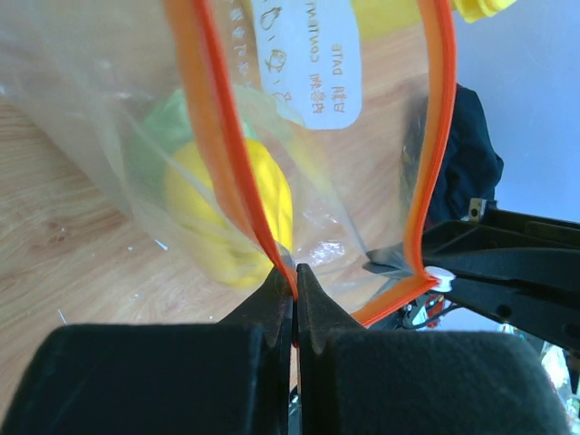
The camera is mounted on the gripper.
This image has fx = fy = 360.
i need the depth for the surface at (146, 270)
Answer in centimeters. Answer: 30.3 centimeters
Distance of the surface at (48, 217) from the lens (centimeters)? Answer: 25.6 centimeters
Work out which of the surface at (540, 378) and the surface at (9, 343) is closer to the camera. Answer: The surface at (540, 378)
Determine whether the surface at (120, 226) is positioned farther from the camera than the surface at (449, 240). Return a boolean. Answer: True
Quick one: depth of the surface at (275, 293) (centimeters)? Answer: 10.2 centimeters
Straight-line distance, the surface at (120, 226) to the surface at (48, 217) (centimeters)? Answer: 5.0 centimeters
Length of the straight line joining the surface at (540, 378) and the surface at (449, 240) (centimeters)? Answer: 22.0 centimeters
